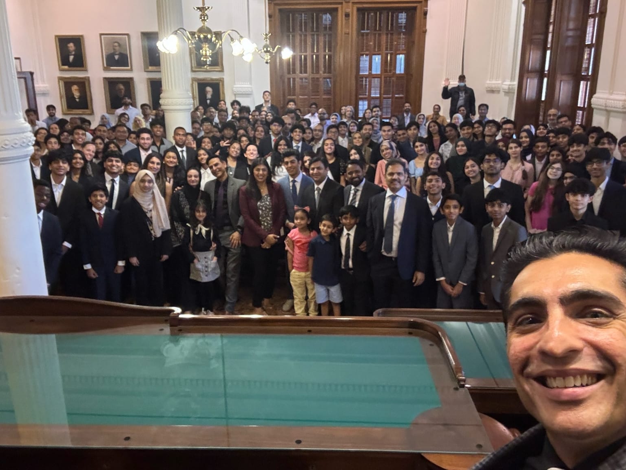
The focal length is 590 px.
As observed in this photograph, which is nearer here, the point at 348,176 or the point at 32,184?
the point at 32,184

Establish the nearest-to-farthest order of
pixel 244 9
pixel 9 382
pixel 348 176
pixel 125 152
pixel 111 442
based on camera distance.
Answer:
pixel 111 442 < pixel 9 382 < pixel 348 176 < pixel 125 152 < pixel 244 9

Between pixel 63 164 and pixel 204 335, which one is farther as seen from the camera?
pixel 63 164

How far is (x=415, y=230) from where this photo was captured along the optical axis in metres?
5.13

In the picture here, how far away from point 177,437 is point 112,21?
14389 millimetres

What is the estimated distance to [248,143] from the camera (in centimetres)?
871

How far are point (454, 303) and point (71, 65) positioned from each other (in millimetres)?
12918

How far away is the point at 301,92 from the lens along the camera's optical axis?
53.7ft

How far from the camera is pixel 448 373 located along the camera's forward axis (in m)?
2.70

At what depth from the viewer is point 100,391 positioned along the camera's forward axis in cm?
260

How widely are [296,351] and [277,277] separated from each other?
444 centimetres

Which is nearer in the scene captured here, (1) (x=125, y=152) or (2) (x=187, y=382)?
(2) (x=187, y=382)

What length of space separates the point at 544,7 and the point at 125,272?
956 cm

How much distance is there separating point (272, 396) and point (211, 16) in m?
13.8

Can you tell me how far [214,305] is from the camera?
6395 mm

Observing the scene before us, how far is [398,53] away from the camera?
640 inches

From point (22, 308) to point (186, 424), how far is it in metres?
1.39

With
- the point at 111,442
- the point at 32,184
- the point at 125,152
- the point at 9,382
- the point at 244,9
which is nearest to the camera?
the point at 111,442

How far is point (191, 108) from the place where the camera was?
9885 mm

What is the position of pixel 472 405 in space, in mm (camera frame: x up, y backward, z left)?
(-720, -2497, -673)

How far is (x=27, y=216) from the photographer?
4.43 metres

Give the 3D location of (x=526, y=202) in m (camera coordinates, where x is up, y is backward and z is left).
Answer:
(0.33, -5.97, -2.15)

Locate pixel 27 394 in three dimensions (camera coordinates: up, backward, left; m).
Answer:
(-0.71, -2.58, 1.27)
